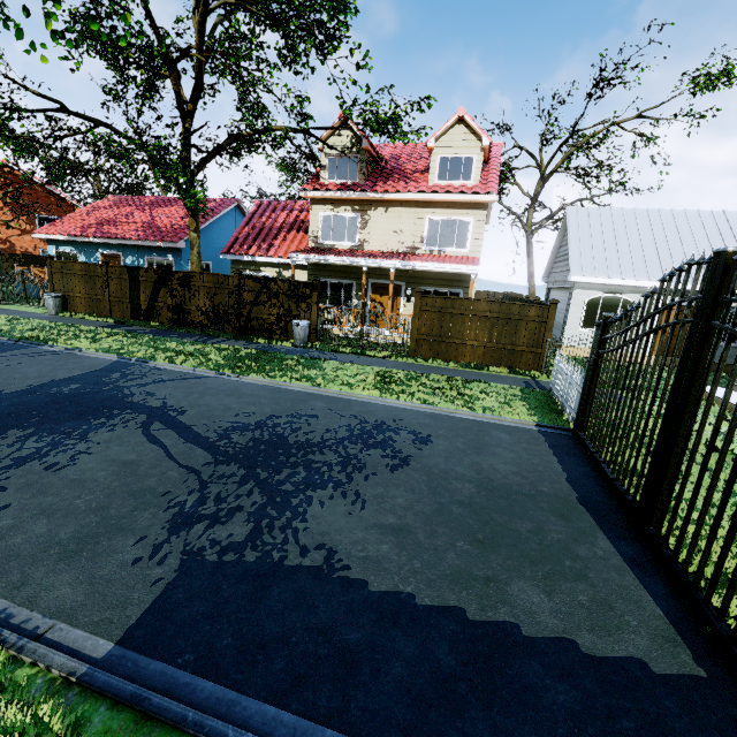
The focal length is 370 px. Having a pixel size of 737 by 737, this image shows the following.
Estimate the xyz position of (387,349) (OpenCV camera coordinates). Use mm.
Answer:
(736, -736, 14266)

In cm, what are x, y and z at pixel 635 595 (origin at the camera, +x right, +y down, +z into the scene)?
(270, 231, 374)

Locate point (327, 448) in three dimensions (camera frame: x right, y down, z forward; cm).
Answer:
(-71, 138, 636)

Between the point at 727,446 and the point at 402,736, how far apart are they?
150 inches

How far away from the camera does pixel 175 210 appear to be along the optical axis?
23.1m

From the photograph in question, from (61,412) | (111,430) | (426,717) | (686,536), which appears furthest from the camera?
(61,412)

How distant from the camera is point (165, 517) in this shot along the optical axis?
14.2ft

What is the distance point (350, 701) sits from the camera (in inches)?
104

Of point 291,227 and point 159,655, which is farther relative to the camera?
point 291,227

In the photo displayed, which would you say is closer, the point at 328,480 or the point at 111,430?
the point at 328,480

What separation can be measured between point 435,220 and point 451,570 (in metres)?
15.0

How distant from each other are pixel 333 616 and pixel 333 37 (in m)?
14.5

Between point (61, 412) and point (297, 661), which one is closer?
point (297, 661)

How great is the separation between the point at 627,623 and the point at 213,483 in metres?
4.90

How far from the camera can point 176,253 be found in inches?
813

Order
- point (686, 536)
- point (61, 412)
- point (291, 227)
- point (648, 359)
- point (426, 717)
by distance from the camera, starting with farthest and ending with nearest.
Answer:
point (291, 227), point (61, 412), point (648, 359), point (686, 536), point (426, 717)

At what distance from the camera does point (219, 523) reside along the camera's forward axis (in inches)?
170

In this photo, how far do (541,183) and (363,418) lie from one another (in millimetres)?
29008

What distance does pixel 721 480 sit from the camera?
19.6 feet

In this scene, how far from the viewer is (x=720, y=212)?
15977mm

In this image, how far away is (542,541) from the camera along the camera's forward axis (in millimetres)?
4430

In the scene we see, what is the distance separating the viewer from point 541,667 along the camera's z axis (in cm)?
296

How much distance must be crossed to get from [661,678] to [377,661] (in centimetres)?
228
